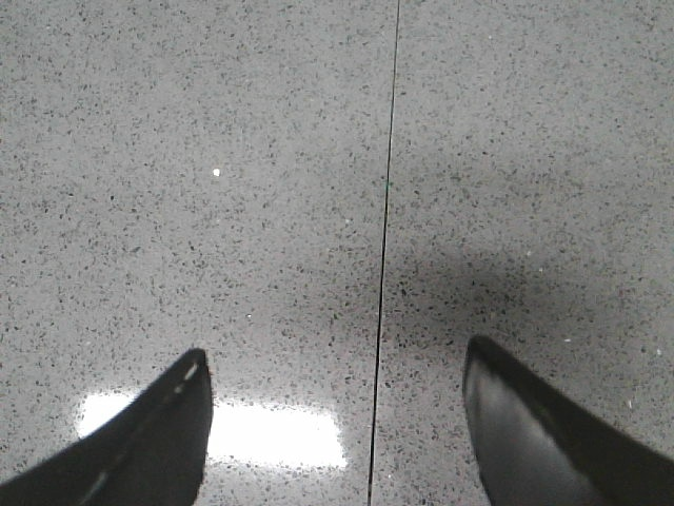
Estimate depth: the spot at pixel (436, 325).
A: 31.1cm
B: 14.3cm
A
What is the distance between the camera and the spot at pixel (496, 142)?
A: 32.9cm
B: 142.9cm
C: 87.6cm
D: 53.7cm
A
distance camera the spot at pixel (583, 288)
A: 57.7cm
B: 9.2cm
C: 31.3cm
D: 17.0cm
C
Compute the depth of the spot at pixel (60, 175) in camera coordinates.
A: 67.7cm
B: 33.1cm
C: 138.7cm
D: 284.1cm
B
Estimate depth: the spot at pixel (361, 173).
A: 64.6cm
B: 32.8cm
B
